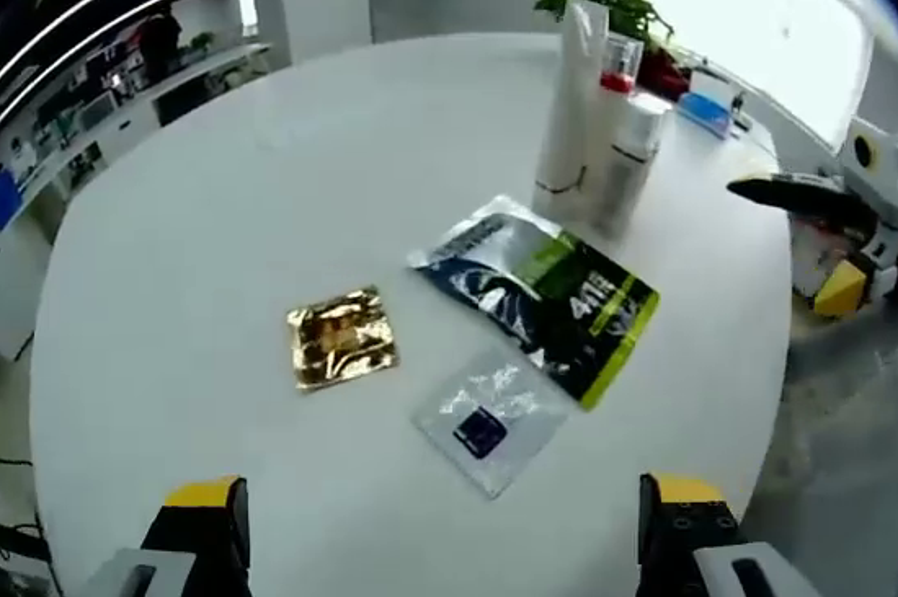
Operator: Suppose a fan blew on the red collar from the side that faces the centre of the picture. Which way would it get pushed, right or left?
Robot: right
Operator: If this image were projected onto a see-through screen, is the red collar on the left or right for viewers on the projector's side?
Robot: right
Operator: If the camera image were flipped horizontally, on which side of the tall white tube would the gold sachet at (345, 340) appear, left or right?
Robot: right
Operator: Two claims: the tall white tube is to the left of the gold sachet at (345, 340), or the tall white tube is to the right of the gold sachet at (345, 340), from the camera's view. Which direction appears in the true claim: left or right?
Robot: right
Operator: With y measured upward from the image's bottom edge, which of the gold sachet at (345, 340) or the red collar comes first when sorting by y ascending?
Robot: the gold sachet
